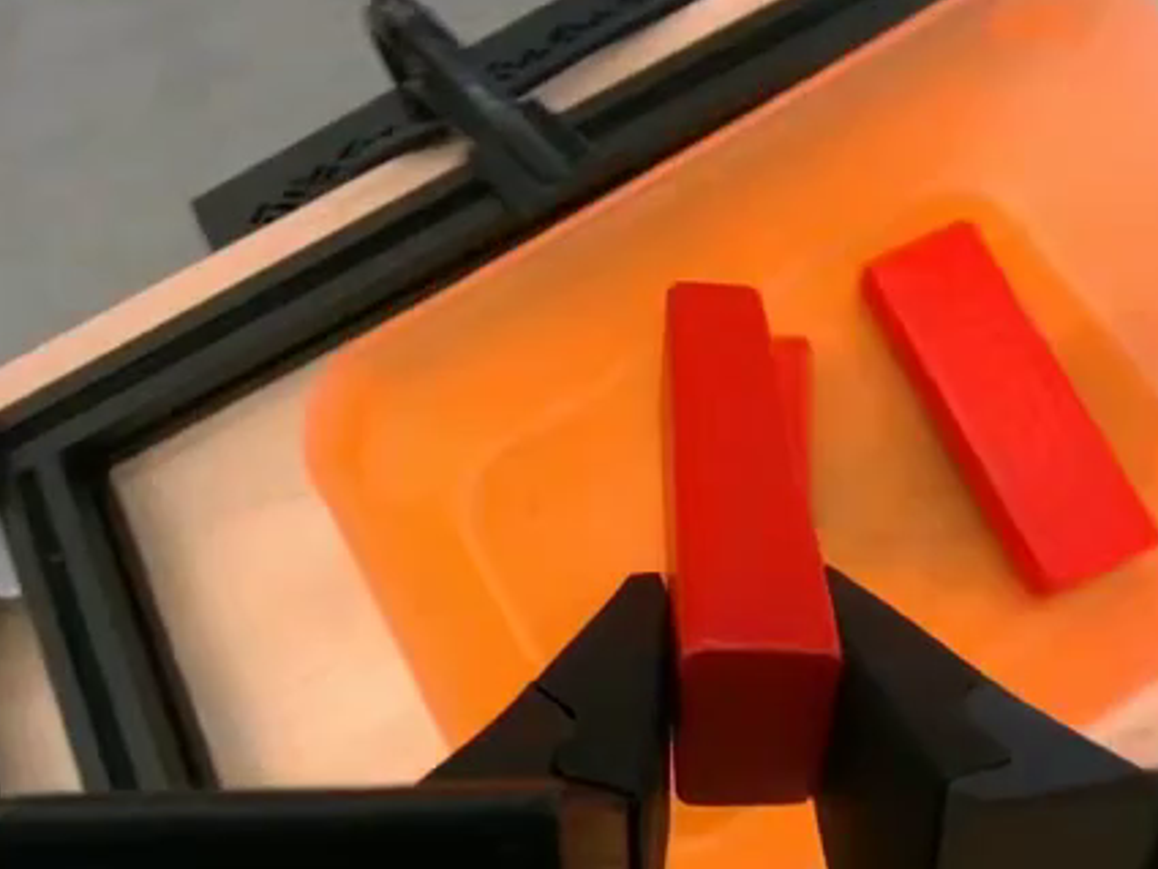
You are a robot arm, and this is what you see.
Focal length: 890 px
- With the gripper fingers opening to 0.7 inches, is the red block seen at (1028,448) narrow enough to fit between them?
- No.
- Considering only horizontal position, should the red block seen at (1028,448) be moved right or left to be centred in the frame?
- Left.
